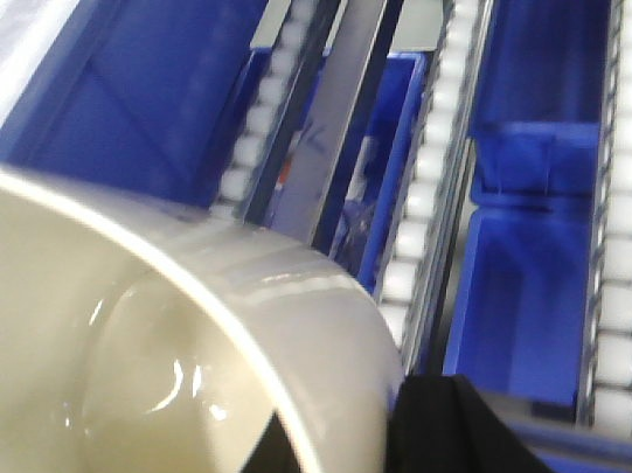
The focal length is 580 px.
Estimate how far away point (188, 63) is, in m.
0.479
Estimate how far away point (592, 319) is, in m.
0.390
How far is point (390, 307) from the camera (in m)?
0.425
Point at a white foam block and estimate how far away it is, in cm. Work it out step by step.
Position in the image: (616, 349)
Edges: (614, 384), (617, 335)
Span in the image = sqrt((617 - 614)^2 + (384 - 335)^2) = 49 px
True span: about 3.2 cm
Distance from the camera = focal length * true span / span in the image = 580 * 3.2 / 49 = 37.9 cm
